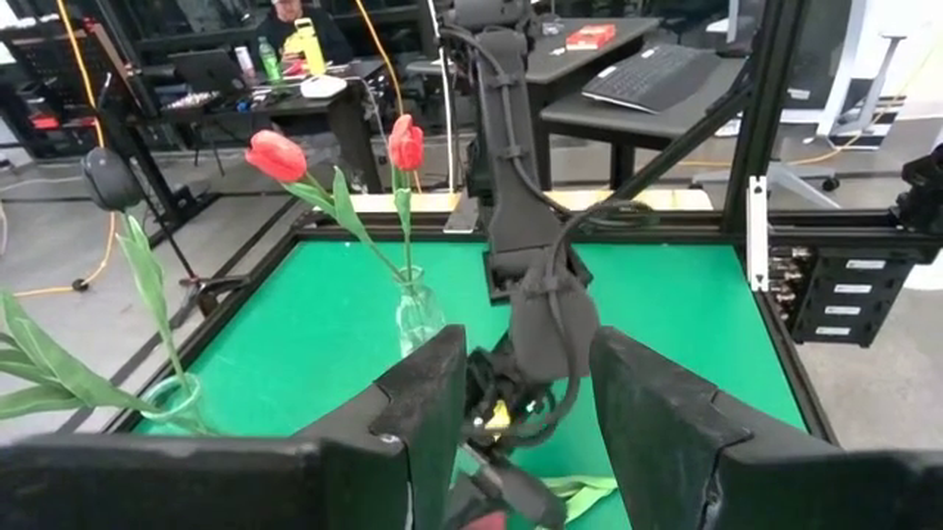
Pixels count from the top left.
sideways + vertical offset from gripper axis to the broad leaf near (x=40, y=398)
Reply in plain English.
Aligning the claw with the broad leaf near (x=40, y=398) in the gripper's own frame takes 288 mm left and 124 mm down.

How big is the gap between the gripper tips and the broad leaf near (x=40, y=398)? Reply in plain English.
Straight-line range from the fingertips to the broad leaf near (x=40, y=398): 351 mm.

